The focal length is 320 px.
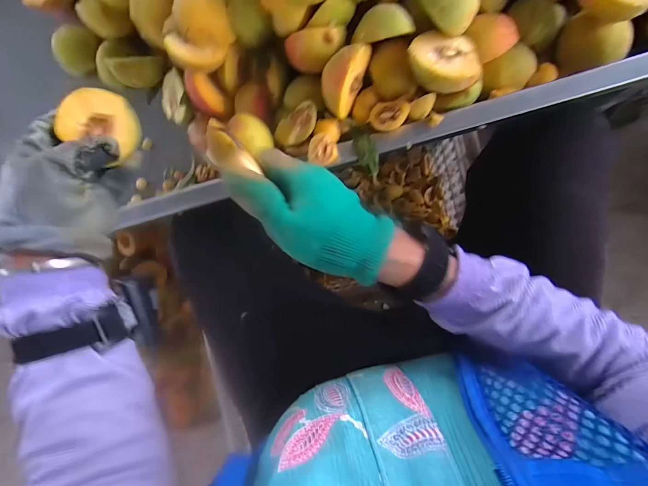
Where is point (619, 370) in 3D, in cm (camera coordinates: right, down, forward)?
(19.6, 8.4, 21.5)

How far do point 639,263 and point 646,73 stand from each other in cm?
67.6

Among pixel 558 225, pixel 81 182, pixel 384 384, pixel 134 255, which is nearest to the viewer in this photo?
pixel 384 384

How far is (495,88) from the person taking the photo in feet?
1.035

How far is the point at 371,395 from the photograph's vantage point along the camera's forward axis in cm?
24.0

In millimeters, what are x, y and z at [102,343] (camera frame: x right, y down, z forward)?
(-182, 82, 266)

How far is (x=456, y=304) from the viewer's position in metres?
0.232

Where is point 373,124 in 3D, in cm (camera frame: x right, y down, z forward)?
(4.9, -11.5, 31.7)

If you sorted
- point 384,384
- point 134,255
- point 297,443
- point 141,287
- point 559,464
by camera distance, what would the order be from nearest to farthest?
point 559,464 < point 297,443 < point 384,384 < point 141,287 < point 134,255

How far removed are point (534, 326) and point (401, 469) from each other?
0.129m

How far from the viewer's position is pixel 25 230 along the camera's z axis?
0.242 metres

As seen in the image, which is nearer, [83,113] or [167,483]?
[167,483]

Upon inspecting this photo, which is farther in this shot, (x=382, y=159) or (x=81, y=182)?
(x=382, y=159)

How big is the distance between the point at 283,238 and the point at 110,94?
230mm

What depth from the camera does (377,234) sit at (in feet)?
0.727

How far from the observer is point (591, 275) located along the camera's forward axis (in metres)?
0.351

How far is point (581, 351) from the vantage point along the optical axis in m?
0.221

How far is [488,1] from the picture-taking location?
0.317 metres

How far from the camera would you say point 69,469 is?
22.8 centimetres

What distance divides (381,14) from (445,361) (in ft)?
0.970

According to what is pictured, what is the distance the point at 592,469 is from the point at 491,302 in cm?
9.6

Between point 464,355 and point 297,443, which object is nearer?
point 297,443
